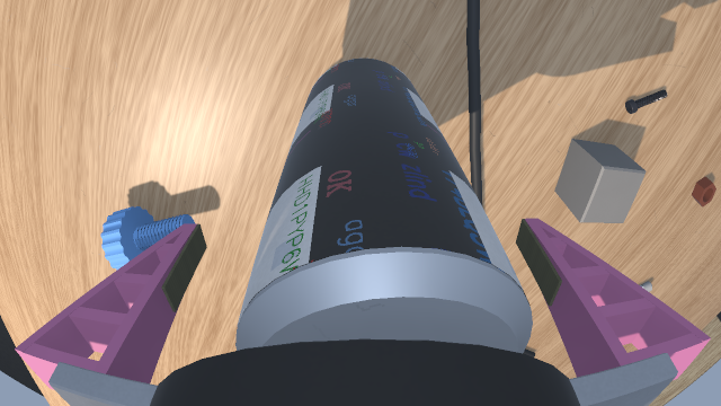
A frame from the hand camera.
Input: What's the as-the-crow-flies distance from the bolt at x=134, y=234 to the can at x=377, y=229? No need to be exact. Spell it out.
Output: One hundred eighty-two millimetres
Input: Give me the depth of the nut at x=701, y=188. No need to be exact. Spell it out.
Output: One hundred eighty-nine millimetres
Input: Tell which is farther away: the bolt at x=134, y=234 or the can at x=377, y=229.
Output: The bolt
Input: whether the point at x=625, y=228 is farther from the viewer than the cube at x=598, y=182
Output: Yep
